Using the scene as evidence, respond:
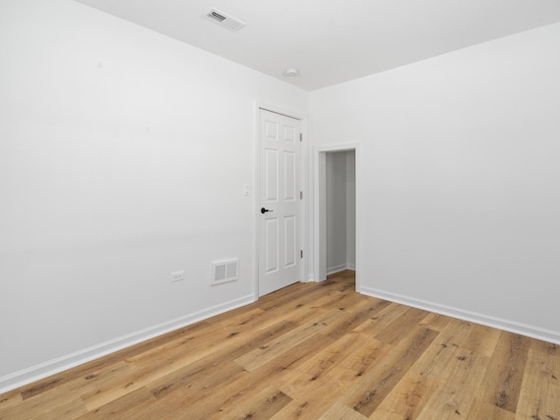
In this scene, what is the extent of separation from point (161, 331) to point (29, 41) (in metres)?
2.48

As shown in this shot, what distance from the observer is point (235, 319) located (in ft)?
9.95

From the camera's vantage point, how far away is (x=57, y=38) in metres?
2.20

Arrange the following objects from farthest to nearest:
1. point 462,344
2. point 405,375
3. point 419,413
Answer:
point 462,344, point 405,375, point 419,413

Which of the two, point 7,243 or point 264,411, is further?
point 7,243

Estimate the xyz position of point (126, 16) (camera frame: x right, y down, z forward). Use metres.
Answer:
(-1.27, -1.61, 2.47)

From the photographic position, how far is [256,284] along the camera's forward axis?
3.54m

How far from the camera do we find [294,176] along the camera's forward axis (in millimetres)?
4038

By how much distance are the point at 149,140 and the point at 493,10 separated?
10.0 ft

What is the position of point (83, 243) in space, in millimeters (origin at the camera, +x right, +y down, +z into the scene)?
(-1523, 260, 2329)

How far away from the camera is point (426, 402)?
1754 millimetres

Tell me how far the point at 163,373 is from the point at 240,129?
2463 millimetres

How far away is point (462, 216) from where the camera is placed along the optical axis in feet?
9.60

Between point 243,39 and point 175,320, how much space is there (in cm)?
277

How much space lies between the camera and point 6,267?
203cm

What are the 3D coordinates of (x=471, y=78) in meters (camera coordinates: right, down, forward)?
(1.91, -1.31, 2.83)

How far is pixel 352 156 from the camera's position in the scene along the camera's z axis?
476cm

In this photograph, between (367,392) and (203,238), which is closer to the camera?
(367,392)

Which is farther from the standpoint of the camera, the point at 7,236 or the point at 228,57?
the point at 228,57

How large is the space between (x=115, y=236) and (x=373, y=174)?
283 centimetres

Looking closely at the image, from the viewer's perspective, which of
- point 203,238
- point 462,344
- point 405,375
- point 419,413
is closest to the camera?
point 419,413

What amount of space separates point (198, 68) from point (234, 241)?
72.9 inches

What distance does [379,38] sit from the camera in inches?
107
